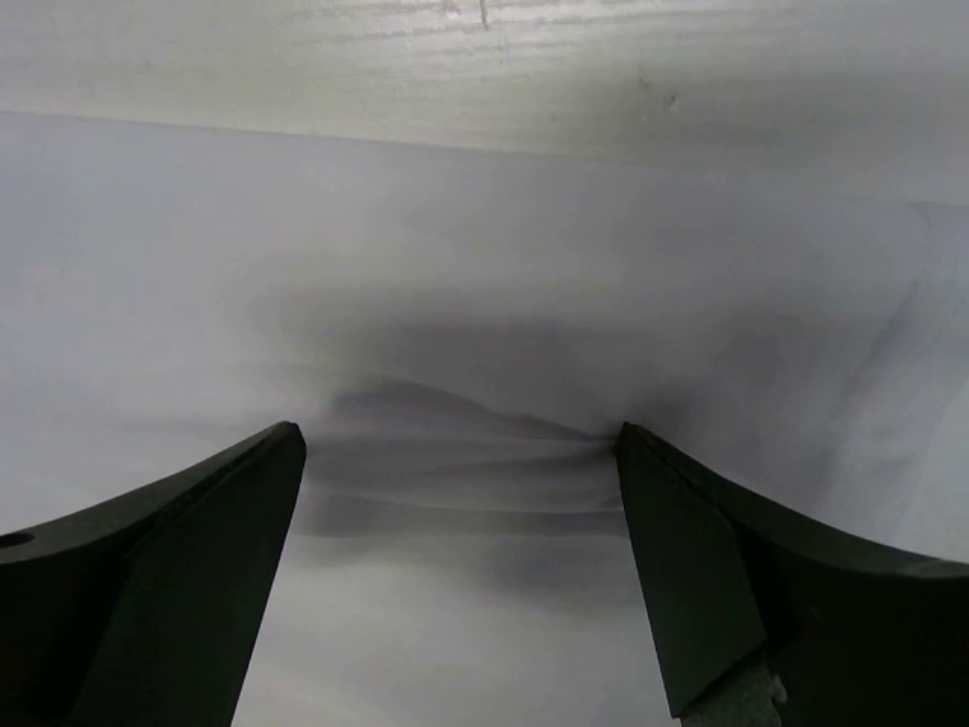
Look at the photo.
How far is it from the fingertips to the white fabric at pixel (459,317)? I'd put it at 3.0 cm.
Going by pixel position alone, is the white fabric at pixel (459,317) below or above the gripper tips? The white fabric at pixel (459,317) appears above the gripper tips in the 2D image.
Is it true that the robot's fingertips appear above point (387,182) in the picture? No.
